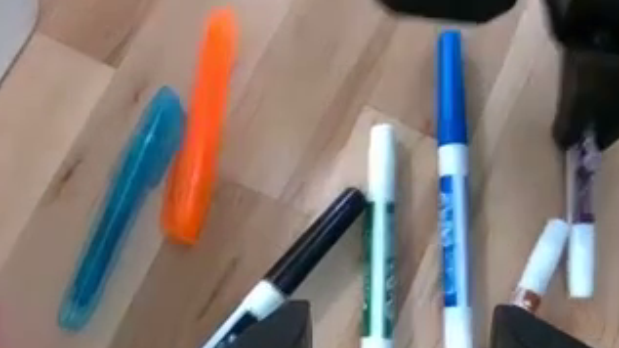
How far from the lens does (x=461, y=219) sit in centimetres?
22.8

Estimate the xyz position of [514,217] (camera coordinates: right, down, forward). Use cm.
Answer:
(8.0, 1.7, 24.2)

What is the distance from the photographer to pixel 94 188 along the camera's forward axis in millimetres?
228

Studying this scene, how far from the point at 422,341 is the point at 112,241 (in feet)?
0.38

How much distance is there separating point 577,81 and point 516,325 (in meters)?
0.17

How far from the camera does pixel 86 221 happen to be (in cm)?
22.4

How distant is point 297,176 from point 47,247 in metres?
0.09

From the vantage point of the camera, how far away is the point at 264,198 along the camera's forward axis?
0.23 meters

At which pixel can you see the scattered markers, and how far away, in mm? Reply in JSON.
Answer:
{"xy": [313, 241], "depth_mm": 222}

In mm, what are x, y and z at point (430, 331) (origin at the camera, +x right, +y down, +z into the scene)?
(45, 58, 227)

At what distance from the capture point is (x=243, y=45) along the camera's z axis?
0.816 ft

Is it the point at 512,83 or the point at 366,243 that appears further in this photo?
the point at 512,83

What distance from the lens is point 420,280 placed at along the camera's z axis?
0.759ft

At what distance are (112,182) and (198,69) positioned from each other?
5.1cm

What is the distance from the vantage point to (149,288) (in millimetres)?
220

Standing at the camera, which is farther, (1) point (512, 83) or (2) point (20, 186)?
(1) point (512, 83)

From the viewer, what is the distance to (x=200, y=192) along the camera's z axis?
225 millimetres

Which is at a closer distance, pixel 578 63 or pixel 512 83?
pixel 578 63
